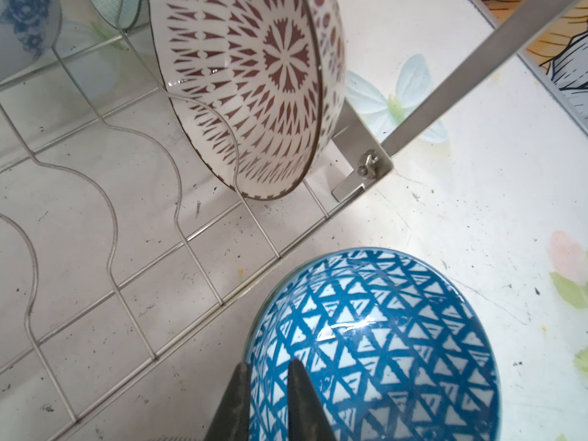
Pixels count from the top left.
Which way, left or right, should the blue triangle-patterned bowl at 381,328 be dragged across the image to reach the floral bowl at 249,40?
Left.

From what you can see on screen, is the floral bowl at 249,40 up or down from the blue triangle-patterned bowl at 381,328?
Up.

